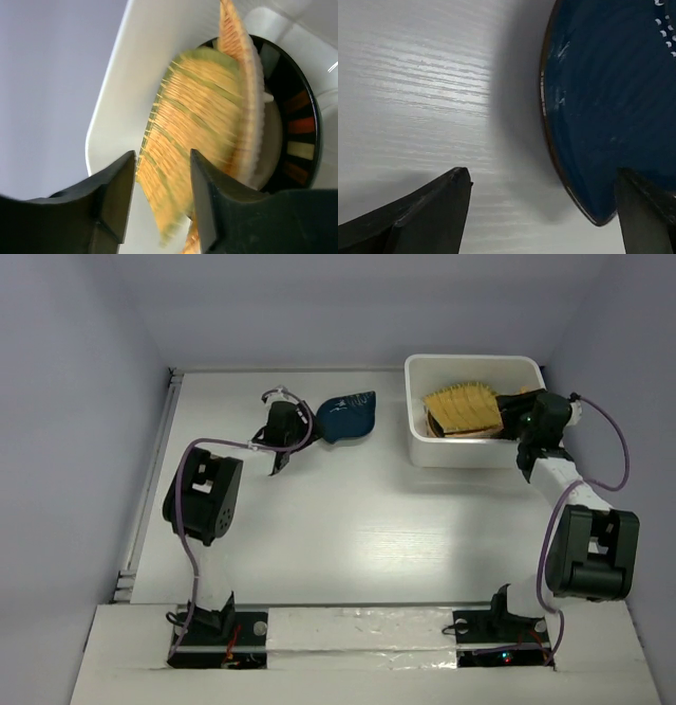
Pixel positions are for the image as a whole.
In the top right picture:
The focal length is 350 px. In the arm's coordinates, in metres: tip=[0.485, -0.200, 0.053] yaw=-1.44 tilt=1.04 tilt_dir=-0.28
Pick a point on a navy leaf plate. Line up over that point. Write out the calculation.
Navy leaf plate: at (642, 86)
Spot straight below the gripper: (500, 168)
Error right in the picture ~ 0.085 m
Error up in the picture ~ 0.047 m
Picture right, in the arm's axes = (cos(yaw), sin(yaw)) = (cos(-1.44), sin(-1.44)) = (0.130, -0.991)
Picture up, in the arm's axes = (-sin(yaw), cos(yaw)) = (0.991, 0.130)
Move = error right * picture right + error up * picture up = 0.085 * (0.130, -0.991) + 0.047 * (0.991, 0.130) = (0.058, -0.078) m
Goal = tip + move = (0.485, -0.200) + (0.058, -0.078) = (0.543, -0.278) m
Distance to move = sqrt(0.058**2 + (-0.078)**2) = 0.097 m
Lined up to begin with (within 0.02 m)? 0.097 >= 0.02, so no
